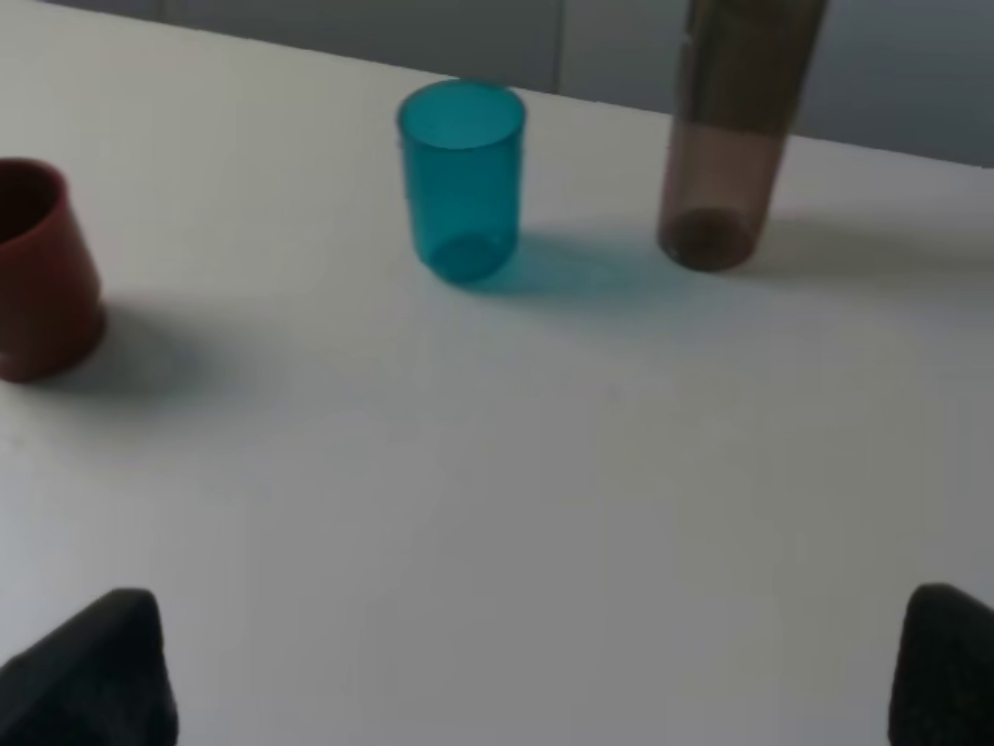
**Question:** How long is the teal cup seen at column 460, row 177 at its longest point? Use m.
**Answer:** 0.092 metres

